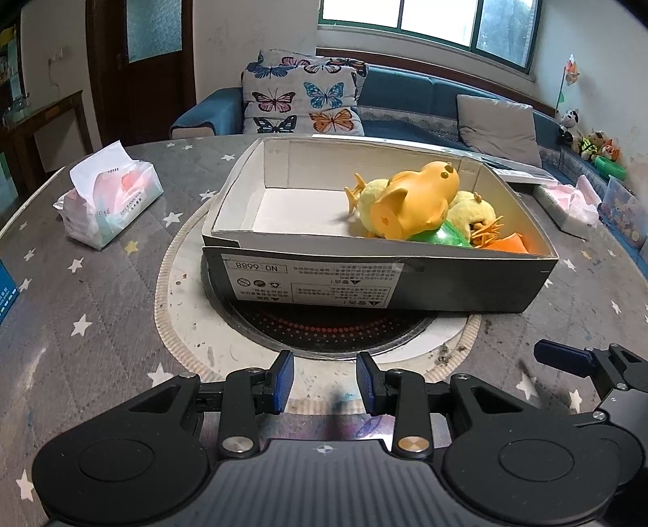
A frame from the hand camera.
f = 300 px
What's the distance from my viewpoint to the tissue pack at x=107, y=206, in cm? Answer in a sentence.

The camera sees the tissue pack at x=107, y=206 at a depth of 26.0 cm.

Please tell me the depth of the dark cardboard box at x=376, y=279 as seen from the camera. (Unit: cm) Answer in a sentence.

The dark cardboard box at x=376, y=279 appears at a camera distance of 20.2 cm.

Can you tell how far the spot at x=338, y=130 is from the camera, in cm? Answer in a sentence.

From the lens, the spot at x=338, y=130 is about 133.8 cm away.

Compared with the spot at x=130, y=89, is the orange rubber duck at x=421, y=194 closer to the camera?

yes

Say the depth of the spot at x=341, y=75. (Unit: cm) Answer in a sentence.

The spot at x=341, y=75 appears at a camera distance of 128.9 cm.

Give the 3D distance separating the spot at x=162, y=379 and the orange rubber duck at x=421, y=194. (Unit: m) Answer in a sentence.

From the spot at x=162, y=379 to the orange rubber duck at x=421, y=194 it is 0.236 m.

